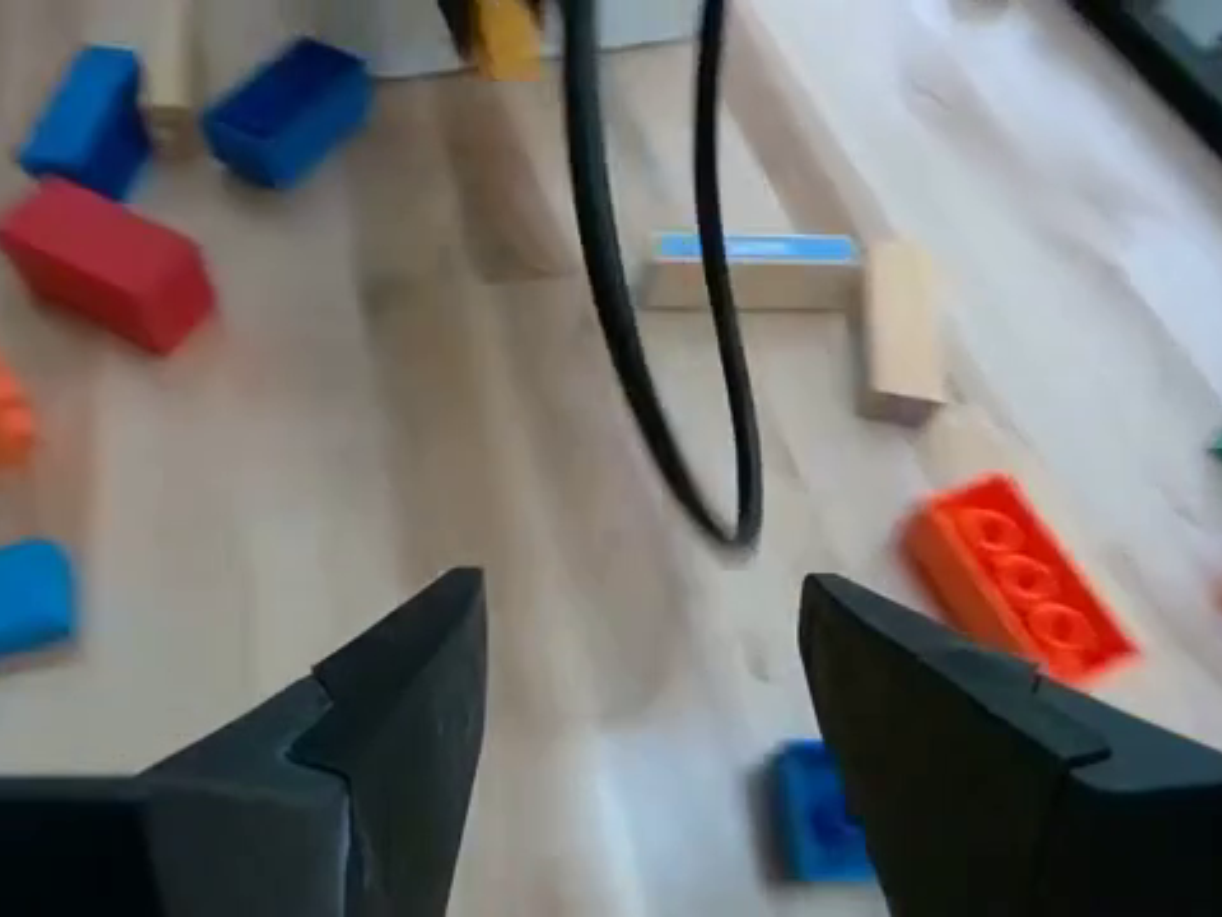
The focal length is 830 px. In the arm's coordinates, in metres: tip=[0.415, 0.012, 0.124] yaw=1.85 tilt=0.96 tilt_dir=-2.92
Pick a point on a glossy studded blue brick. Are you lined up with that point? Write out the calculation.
Glossy studded blue brick: pixel (87, 149)
Spot straight below the gripper: (577, 810)
Gap right in the picture ≈ -0.172 m
Gap up in the picture ≈ 0.198 m
Picture right, in the arm's axes = (cos(yaw), sin(yaw)) = (cos(1.85), sin(1.85)) = (-0.276, 0.961)
Picture up, in the arm's axes = (-sin(yaw), cos(yaw)) = (-0.961, -0.276)
Move = gap right × picture right + gap up × picture up = -0.172 × (-0.276, 0.961) + 0.198 × (-0.961, -0.276) = (-0.143, -0.220) m
Target = tip + move = (0.415, 0.012) + (-0.143, -0.220) = (0.272, -0.208) m
Length of the move = √((-0.143)² + (-0.220)²) = 0.262 m
Lined up (within 0.02 m)? 0.262 ≥ 0.02, so no
